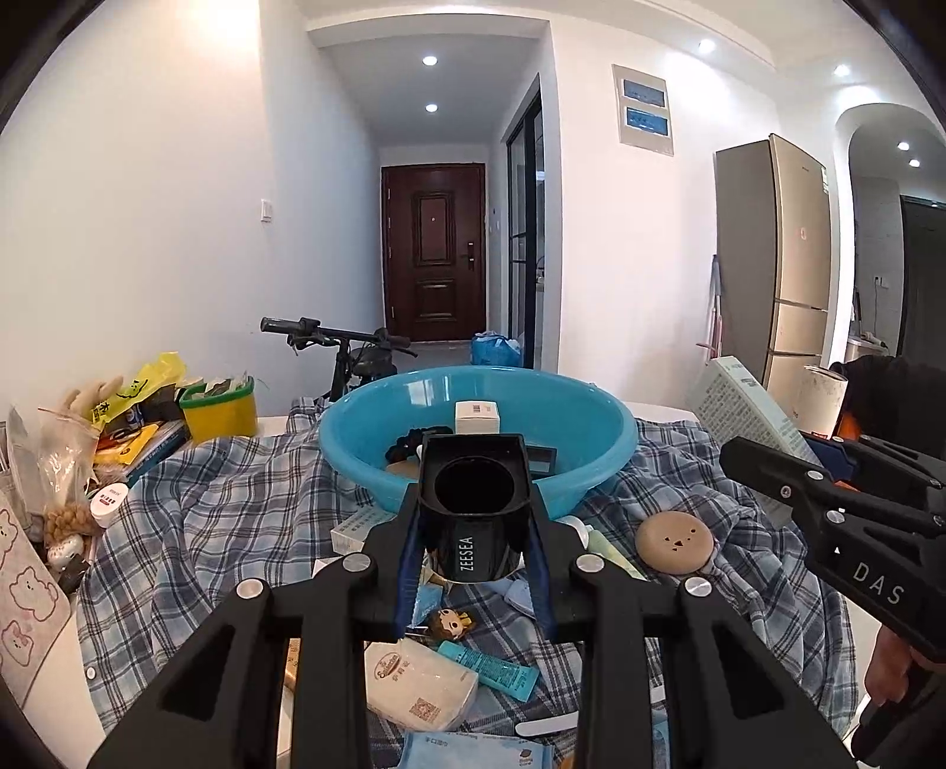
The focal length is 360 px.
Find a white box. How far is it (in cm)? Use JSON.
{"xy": [474, 417], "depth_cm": 47.2}
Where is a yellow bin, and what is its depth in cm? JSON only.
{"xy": [231, 412], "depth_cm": 49.2}
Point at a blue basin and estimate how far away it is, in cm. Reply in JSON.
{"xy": [566, 414], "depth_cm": 47.6}
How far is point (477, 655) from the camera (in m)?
0.20
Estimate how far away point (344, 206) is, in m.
2.27
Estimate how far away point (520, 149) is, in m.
2.40
